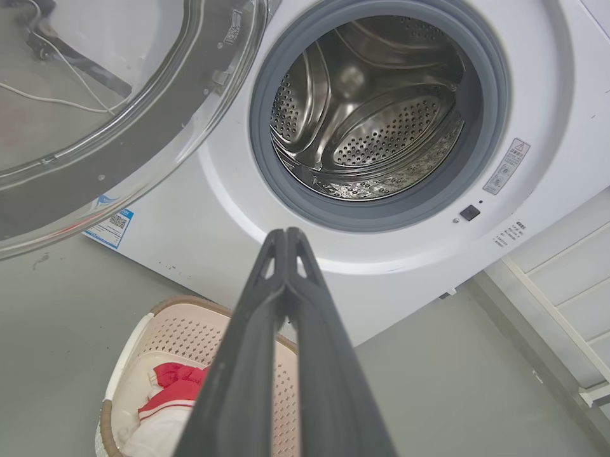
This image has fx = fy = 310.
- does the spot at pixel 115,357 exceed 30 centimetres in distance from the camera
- Yes.
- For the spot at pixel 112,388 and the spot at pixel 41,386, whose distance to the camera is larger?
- The spot at pixel 41,386.
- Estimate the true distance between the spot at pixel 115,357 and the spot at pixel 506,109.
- 68.4 centimetres.
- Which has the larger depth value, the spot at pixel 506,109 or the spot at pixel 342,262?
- The spot at pixel 342,262.
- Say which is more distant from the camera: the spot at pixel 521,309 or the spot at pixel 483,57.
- The spot at pixel 521,309.
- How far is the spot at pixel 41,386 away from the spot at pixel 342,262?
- 49.2 centimetres.
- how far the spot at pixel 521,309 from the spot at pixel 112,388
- 208.6 centimetres.
